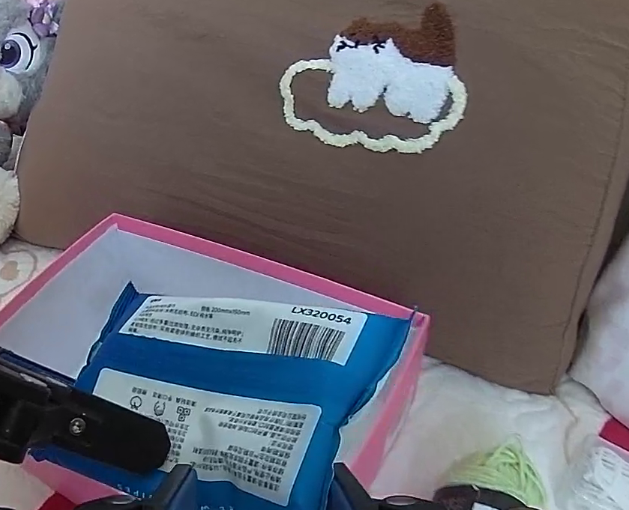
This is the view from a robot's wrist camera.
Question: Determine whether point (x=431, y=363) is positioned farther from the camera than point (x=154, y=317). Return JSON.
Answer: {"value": true}

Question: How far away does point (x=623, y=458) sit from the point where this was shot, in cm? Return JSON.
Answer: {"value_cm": 36.9}

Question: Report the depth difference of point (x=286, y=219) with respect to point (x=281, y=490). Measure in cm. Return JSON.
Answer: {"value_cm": 33.4}

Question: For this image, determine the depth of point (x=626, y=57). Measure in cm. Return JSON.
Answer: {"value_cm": 32.6}

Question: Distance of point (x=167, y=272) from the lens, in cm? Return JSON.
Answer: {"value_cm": 47.8}

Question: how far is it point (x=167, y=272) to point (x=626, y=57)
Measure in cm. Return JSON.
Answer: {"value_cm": 40.6}

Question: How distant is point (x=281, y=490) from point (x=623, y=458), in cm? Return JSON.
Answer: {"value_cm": 36.1}

